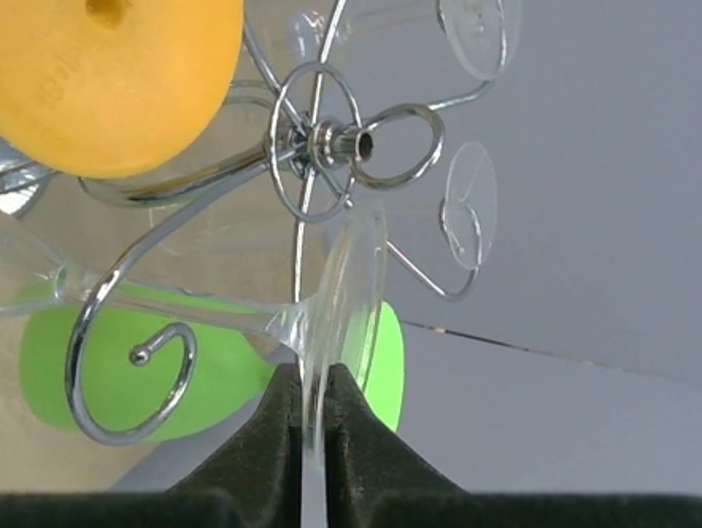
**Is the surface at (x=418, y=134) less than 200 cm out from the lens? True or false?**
True.

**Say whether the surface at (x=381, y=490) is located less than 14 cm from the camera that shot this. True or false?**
True.

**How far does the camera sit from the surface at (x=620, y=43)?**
53.6 cm.

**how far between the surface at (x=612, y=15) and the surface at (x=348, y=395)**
51.6 cm.

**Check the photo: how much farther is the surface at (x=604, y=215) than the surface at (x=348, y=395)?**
49.2 cm.

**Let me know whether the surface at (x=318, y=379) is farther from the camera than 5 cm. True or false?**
True.

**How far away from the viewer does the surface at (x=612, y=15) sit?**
53.0 cm.

